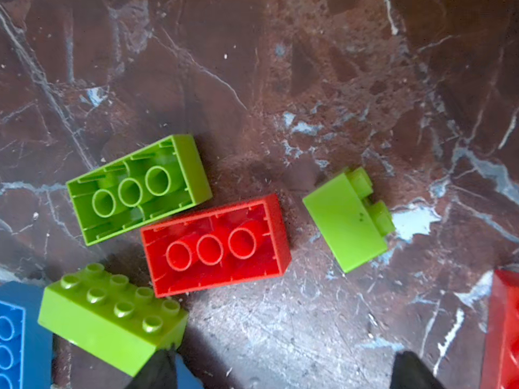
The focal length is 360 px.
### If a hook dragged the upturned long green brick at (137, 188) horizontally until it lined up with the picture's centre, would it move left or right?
right

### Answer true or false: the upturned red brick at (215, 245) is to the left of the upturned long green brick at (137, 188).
false

